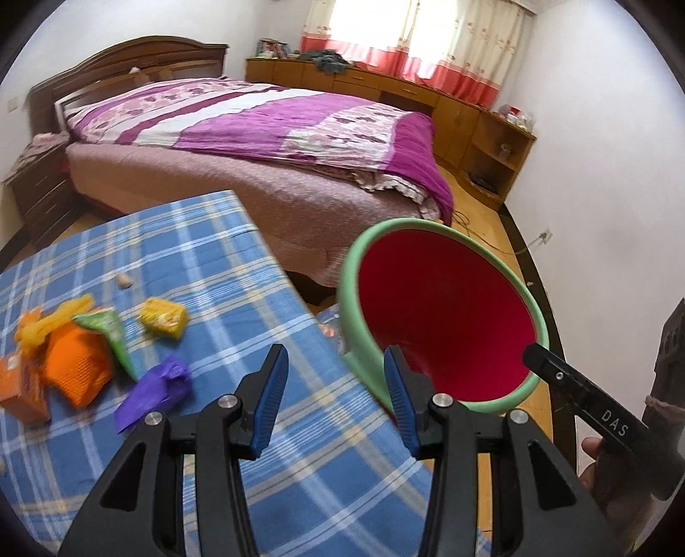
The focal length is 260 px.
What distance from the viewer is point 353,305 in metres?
0.22

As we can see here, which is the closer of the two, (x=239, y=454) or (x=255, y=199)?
(x=239, y=454)

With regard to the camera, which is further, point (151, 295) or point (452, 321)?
point (452, 321)

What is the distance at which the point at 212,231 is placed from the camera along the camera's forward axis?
0.29 m

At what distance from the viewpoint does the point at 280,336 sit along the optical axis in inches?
8.51

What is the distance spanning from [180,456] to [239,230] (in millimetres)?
277

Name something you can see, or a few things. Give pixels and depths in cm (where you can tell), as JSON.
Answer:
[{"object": "green packet", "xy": [109, 330]}, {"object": "yellow packet", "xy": [165, 317], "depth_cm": 18.1}, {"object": "orange packet", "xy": [74, 368]}, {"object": "blue plaid table", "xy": [205, 266], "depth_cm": 25.1}, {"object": "purple cover", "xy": [266, 128], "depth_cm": 66.6}, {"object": "purple wrapper", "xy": [156, 390], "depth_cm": 13.6}]

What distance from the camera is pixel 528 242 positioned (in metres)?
1.43

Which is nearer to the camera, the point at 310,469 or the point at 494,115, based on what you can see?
the point at 310,469

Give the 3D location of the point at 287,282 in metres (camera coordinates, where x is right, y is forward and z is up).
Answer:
(-0.052, 0.260, 0.000)

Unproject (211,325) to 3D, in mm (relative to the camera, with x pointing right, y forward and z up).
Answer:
(-111, 207, -37)

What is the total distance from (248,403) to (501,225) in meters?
2.31

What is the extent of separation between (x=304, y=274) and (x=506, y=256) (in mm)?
1443

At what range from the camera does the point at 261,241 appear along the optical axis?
295 millimetres

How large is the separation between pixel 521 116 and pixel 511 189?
692 millimetres

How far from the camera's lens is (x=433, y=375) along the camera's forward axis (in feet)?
1.41

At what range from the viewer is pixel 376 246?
290 mm

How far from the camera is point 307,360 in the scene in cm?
20.6
